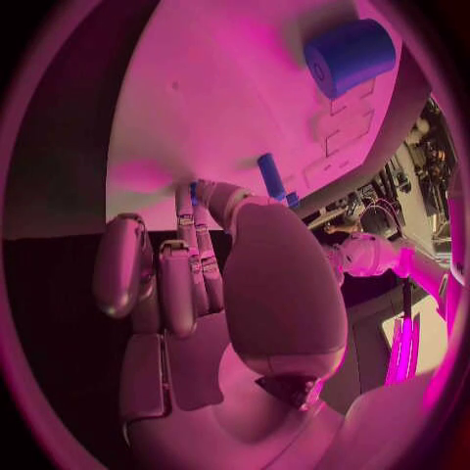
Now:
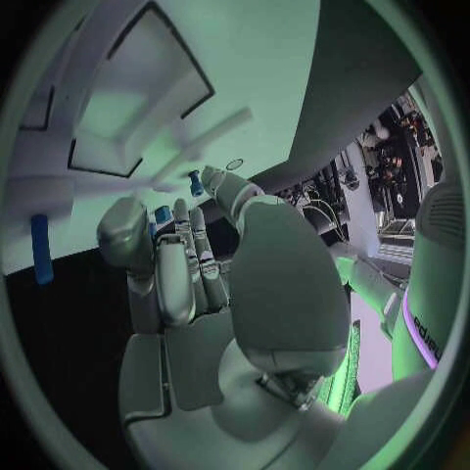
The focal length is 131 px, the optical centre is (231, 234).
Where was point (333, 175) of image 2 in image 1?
[388, 177]
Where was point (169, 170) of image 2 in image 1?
[321, 162]
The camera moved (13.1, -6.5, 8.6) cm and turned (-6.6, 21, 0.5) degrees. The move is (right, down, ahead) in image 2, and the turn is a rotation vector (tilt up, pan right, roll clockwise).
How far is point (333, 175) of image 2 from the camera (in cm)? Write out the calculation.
Match in image 1: (388, 177)
Lens distortion: too large to triangulate
Depth by eye ≈ 47.1 cm
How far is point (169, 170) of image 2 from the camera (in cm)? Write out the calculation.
Match in image 1: (321, 162)
Lens distortion: too large to triangulate
Depth by eye ≈ 10.8 cm
